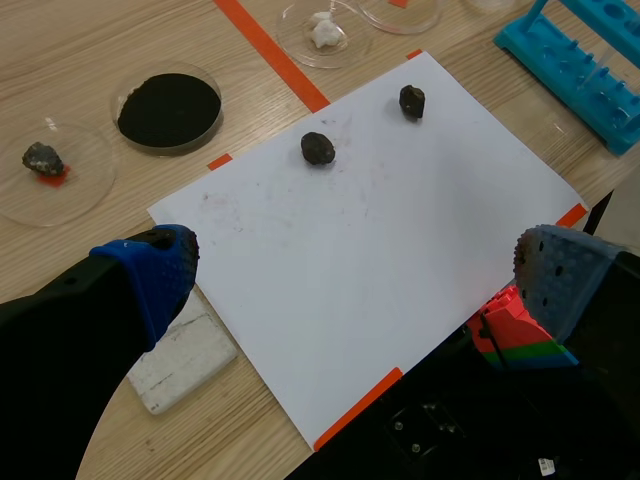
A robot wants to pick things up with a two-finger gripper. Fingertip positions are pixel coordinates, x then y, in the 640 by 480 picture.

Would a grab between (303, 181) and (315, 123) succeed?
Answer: Yes

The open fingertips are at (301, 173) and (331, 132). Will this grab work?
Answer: Yes

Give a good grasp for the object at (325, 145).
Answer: [[313, 175], [321, 131]]

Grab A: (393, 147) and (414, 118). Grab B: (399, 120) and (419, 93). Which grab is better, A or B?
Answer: B

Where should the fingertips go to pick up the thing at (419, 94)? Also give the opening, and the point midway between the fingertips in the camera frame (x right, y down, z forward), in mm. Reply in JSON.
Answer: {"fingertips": [[382, 89], [438, 123]], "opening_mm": 58, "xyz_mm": [76, -124, 345]}

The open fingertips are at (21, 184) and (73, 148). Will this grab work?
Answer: Yes

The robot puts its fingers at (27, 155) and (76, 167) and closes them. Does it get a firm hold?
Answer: Yes

